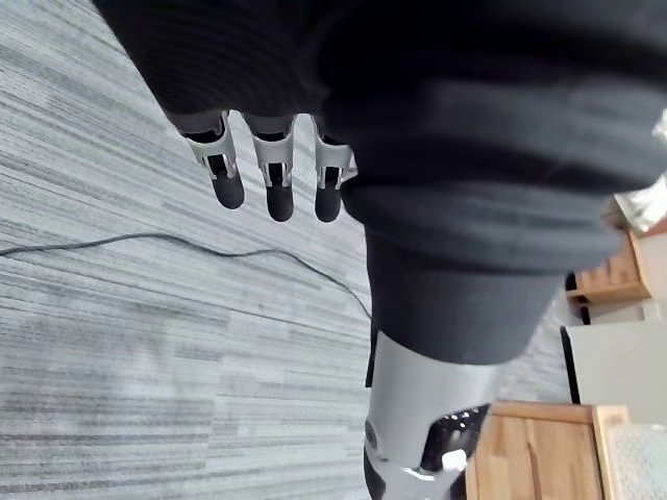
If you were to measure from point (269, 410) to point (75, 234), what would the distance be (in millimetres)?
471

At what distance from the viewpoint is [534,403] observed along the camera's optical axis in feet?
2.928

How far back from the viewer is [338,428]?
754 millimetres

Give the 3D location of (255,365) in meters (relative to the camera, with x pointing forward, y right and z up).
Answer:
(0.655, -0.179, -0.218)

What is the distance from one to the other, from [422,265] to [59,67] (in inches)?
29.66

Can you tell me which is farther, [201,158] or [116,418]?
[116,418]

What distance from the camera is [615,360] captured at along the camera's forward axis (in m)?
1.934

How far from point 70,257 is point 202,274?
200 millimetres

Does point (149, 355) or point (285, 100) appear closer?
point (285, 100)

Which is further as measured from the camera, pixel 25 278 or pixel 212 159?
pixel 25 278

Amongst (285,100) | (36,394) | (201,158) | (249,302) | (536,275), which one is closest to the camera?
(536,275)

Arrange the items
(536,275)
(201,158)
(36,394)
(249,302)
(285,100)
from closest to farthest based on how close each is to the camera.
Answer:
(536,275) → (285,100) → (201,158) → (36,394) → (249,302)

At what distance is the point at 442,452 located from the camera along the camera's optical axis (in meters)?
0.075

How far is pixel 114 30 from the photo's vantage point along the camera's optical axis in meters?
0.072

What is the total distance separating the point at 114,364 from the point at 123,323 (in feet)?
0.209

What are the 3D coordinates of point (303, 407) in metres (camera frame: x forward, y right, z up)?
(0.708, -0.086, -0.331)

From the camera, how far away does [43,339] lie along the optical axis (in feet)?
1.485

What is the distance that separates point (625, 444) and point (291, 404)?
780mm

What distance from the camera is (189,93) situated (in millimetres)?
84

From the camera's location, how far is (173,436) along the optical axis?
532mm

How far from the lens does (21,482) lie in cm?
40.7

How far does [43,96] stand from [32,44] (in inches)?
3.75

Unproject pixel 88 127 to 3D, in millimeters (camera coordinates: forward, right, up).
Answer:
(538, -434, 227)
